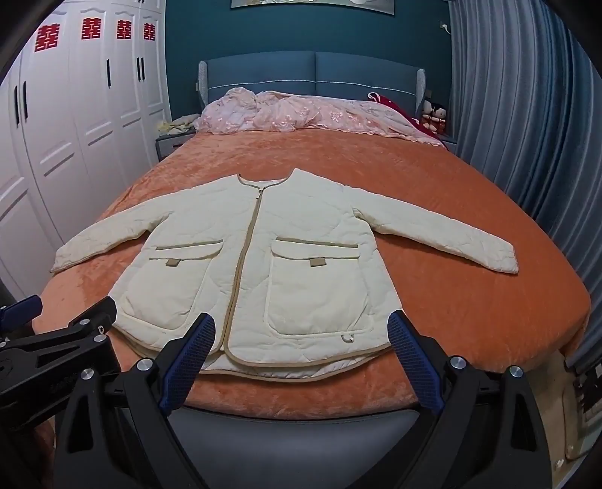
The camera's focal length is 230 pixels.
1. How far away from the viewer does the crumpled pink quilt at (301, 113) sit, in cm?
132.5 centimeters
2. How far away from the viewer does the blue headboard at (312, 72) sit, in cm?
147.7 centimeters
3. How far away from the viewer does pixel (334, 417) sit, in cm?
26.0 centimeters
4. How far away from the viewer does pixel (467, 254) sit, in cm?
44.2 centimeters
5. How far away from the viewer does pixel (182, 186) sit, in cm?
71.7 centimeters
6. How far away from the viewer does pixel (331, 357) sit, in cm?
27.8 centimeters
